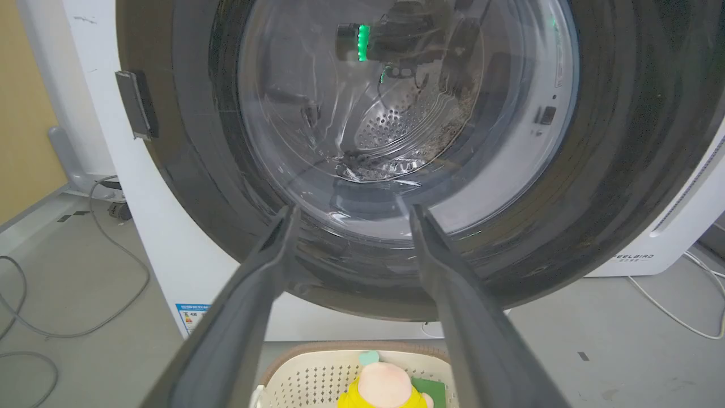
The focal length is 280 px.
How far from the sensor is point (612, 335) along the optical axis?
2.035 ft

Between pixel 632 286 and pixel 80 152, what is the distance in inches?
66.69

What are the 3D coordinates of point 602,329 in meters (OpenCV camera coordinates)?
(0.586, 0.318, 0.633)

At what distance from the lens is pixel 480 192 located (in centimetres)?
37.0

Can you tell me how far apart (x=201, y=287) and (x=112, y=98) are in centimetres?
28.0

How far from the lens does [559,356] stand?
572 mm

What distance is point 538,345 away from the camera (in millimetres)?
589

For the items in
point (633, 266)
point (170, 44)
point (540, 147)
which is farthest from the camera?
point (633, 266)

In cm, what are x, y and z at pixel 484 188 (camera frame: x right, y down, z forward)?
(16.8, -1.0, 36.9)

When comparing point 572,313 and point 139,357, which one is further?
point 572,313

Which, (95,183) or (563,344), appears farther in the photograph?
(95,183)

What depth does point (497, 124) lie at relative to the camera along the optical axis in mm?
335

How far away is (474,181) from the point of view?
36.7 centimetres

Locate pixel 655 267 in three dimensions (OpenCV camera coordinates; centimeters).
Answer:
(86.6, 20.5, 75.8)

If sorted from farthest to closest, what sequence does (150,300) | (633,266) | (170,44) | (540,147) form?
(633,266) > (150,300) > (540,147) > (170,44)

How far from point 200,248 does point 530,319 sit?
71.5 centimetres

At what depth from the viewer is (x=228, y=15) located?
0.786 ft

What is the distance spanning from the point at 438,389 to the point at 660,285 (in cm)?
86.6

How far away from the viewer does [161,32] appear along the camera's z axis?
219 millimetres

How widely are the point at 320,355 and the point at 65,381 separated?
0.464 m

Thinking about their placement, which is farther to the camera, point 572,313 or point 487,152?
point 572,313

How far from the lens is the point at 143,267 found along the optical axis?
0.665 m

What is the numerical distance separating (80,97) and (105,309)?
23.48 inches
